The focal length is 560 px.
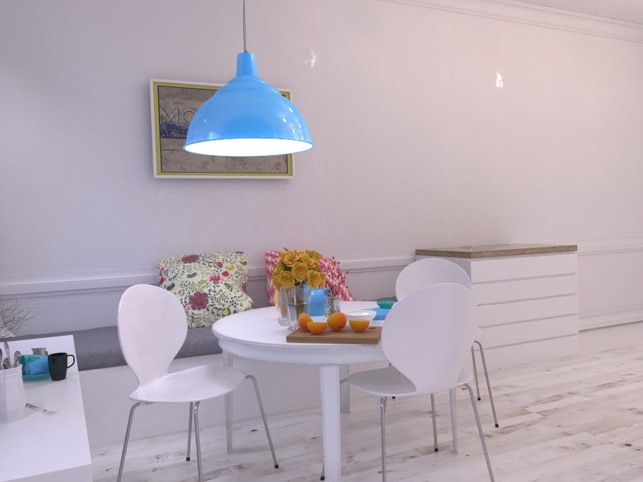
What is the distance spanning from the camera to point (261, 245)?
3.91 m

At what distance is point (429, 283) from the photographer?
3.33m

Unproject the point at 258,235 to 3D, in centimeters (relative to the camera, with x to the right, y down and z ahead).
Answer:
(-44, -4, 390)

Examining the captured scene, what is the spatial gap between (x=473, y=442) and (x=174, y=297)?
1.56 metres

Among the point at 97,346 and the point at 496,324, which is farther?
the point at 496,324

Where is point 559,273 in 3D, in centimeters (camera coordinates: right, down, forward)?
(179, 24, 419)

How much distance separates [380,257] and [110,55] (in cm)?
235

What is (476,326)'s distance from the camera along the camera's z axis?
2169 mm

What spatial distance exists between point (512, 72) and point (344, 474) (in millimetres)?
3860

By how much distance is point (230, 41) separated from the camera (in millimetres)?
3797

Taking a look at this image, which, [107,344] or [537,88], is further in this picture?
[537,88]

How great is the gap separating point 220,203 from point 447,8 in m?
2.51

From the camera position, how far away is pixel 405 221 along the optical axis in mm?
4424

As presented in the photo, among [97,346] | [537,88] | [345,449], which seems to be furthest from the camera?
[537,88]

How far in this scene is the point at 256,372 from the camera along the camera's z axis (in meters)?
3.13

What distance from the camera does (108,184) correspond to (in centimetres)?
348

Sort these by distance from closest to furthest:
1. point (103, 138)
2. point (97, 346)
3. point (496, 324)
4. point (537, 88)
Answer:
point (97, 346) → point (103, 138) → point (496, 324) → point (537, 88)

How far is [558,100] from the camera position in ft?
16.8

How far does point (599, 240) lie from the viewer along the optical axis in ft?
17.7

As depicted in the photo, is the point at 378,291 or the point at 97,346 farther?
the point at 378,291

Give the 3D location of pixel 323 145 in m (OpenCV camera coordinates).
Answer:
(0.01, -0.71, 4.11)

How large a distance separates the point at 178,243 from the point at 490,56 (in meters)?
3.08

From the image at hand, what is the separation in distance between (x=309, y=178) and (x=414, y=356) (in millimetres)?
2276
